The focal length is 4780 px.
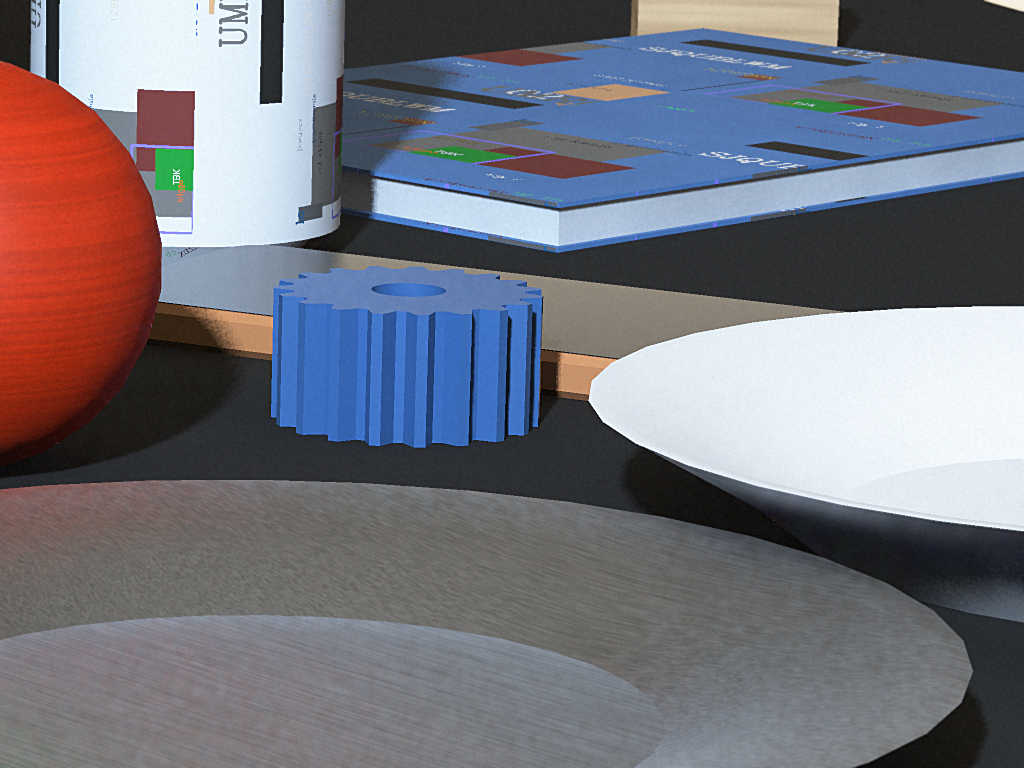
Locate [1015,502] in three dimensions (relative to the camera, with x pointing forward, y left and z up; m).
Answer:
(0.756, -0.080, -0.019)

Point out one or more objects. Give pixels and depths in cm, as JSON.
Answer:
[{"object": "gear", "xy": [406, 356], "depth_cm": 80.1}]

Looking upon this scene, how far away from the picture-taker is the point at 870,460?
2.543ft

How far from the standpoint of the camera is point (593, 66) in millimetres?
1199

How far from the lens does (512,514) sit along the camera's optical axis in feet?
2.279

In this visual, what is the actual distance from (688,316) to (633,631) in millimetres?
232

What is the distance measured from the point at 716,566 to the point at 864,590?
2.6cm

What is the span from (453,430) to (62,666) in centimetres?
17.3

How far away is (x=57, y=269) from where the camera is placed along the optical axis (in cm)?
74.3

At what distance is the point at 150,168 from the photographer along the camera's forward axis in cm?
94.8

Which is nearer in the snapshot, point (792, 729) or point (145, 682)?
point (792, 729)

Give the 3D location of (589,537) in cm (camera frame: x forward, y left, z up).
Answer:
(68.5, -1.1, -2.2)

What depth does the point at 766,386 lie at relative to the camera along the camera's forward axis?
0.783 meters

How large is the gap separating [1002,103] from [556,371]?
0.337m

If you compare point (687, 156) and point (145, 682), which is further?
point (687, 156)

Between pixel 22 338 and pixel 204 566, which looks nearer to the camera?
pixel 204 566

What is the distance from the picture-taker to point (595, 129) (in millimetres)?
1093

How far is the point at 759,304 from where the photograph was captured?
895mm
